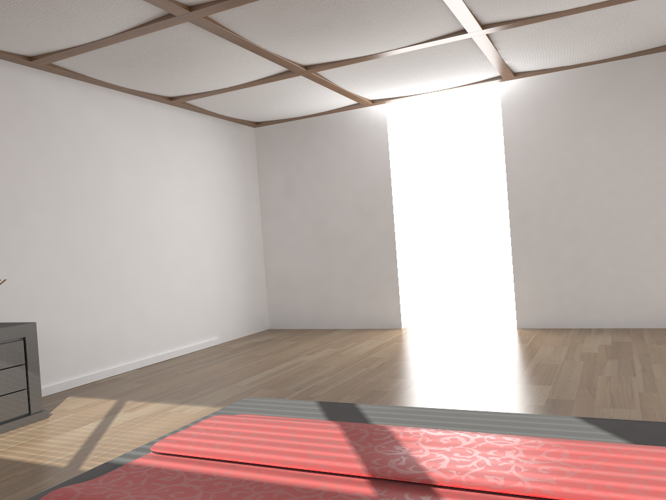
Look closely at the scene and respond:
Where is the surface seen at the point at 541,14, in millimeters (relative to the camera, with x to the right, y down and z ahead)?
(1385, -1557, 3824)

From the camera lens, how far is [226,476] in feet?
5.19

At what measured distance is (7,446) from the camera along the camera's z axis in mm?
3093

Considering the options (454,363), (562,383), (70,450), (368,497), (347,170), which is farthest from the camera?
(347,170)

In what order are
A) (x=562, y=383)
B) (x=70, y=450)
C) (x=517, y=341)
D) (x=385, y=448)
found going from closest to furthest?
1. (x=385, y=448)
2. (x=70, y=450)
3. (x=562, y=383)
4. (x=517, y=341)

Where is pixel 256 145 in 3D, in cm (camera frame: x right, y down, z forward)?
(-93, -126, 698)

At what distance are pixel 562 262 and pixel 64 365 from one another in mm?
4447

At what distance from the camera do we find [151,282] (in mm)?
5288

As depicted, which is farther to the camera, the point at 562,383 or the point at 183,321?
the point at 183,321

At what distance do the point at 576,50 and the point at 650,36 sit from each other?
20.5 inches

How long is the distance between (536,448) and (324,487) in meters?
0.58

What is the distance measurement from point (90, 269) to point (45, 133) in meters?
1.11

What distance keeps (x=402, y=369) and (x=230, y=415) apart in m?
2.32

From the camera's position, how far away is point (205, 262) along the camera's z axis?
6.00 m

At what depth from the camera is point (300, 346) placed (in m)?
5.59

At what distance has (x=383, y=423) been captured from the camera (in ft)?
6.67

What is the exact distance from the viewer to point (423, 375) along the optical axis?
13.2 feet

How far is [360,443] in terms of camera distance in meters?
1.70

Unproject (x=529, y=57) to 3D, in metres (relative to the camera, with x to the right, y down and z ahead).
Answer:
(1.59, -1.55, 4.66)

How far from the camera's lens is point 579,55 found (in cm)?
462

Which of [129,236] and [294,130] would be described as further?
[294,130]

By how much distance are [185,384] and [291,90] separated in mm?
2657

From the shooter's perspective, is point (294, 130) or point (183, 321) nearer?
point (183, 321)
